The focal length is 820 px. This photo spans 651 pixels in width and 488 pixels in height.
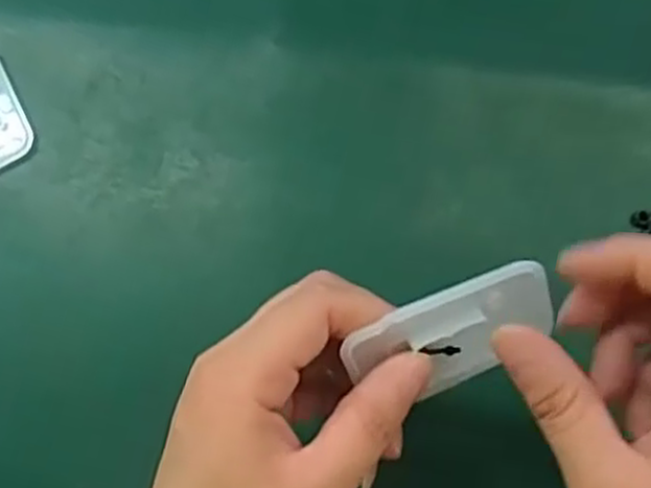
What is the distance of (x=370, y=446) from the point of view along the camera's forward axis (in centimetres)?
24.7

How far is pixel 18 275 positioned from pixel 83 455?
3.25 inches

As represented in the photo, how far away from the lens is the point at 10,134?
367 millimetres

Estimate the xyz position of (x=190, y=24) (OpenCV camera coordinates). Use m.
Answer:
(-0.061, -0.100, 0.375)

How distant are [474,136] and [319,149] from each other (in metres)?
0.071

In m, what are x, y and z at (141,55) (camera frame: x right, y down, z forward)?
(-0.083, -0.085, 0.374)

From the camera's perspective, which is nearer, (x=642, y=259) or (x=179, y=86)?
(x=642, y=259)

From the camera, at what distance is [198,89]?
369 millimetres

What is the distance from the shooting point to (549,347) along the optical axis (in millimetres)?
242

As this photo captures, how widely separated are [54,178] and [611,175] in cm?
24.7

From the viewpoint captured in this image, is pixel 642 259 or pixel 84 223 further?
pixel 84 223

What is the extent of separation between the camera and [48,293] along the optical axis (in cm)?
35.6

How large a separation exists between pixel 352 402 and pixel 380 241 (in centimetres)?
12.9

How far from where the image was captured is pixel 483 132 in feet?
1.220

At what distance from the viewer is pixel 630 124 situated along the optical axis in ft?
1.186

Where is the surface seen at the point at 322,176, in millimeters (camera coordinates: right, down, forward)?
(-1, -31, 368)

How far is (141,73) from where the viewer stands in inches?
14.64

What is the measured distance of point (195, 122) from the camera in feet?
1.202

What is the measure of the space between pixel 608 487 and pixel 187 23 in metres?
0.265

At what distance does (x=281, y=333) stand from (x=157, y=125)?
0.159 m
